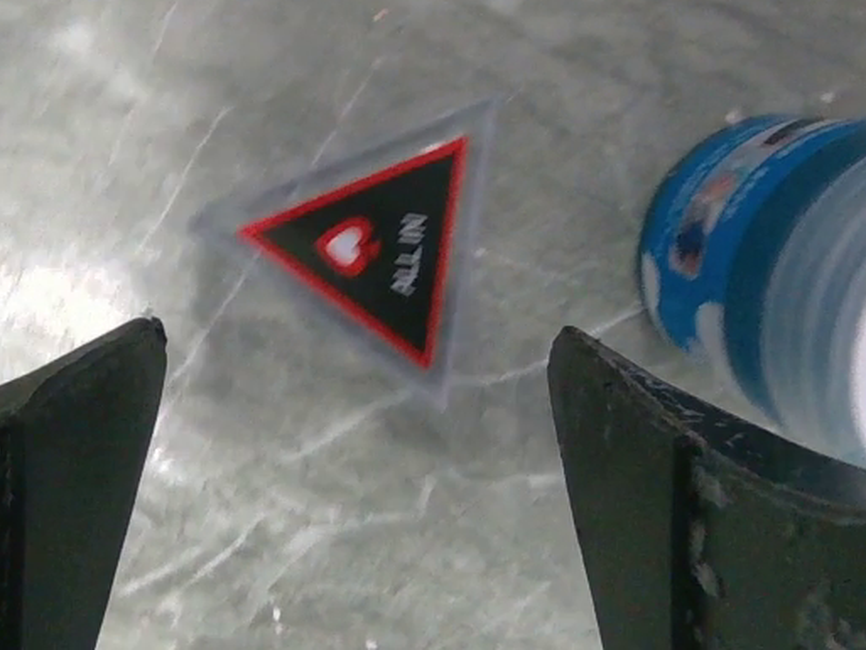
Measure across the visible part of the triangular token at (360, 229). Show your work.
Physical size ~ 5.8 cm
Opposite edges: (219, 204), (468, 248)
Apparent size = sqrt((468 - 219)**2 + (248 - 204)**2) = 253 px
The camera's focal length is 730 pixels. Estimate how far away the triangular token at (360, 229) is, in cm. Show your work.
Distance = focal length * physical size / apparent size = 730 * 5.8 / 253 = 16.7 cm
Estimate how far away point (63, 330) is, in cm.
16.7
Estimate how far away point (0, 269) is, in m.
0.163
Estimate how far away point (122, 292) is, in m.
0.167
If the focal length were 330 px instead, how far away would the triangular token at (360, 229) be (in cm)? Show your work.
Distance = focal length * physical size / apparent size = 330 * 5.8 / 253 = 7.6 cm
